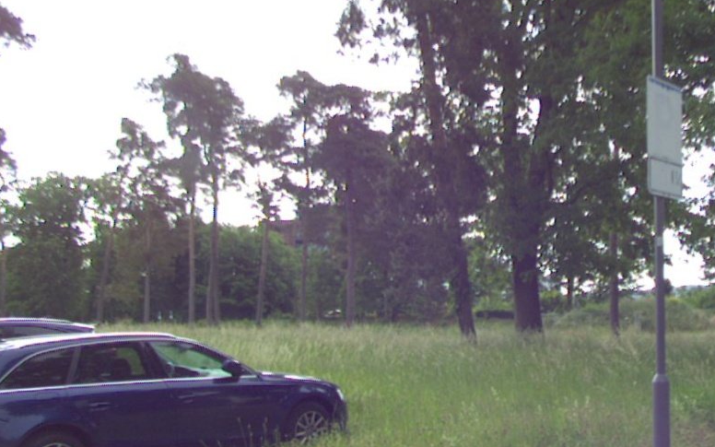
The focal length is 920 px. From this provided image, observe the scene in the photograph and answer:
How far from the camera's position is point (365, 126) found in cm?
7040

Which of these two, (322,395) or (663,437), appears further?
(322,395)

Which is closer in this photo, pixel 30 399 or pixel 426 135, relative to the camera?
pixel 30 399

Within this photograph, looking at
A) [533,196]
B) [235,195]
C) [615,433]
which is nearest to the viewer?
[615,433]

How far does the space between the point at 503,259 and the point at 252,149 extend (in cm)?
3857

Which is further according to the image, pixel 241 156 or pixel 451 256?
pixel 241 156

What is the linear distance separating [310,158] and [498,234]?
3745 cm

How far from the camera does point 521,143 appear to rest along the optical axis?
34.6m

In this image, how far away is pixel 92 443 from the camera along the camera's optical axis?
8251 mm

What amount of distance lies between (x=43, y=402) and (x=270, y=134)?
66.0 meters

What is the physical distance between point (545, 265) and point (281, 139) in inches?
1607

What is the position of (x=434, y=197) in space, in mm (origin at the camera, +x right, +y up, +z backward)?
(2547, 817, -30021)

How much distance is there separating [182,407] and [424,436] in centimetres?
236

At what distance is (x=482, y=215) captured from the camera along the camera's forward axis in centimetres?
3459

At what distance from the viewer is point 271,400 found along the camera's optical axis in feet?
31.4

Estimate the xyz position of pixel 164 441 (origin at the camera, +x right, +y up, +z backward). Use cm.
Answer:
(-180, -199, -872)

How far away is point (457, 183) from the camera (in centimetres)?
3146

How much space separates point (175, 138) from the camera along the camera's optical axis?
67184 millimetres

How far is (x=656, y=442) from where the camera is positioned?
21.2 feet

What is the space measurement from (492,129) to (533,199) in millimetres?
2896

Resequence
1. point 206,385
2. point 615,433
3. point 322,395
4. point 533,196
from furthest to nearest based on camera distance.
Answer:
1. point 533,196
2. point 322,395
3. point 206,385
4. point 615,433

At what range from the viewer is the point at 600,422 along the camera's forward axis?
24.9 ft

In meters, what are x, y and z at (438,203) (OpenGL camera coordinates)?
(2.64, 0.63, -29.48)
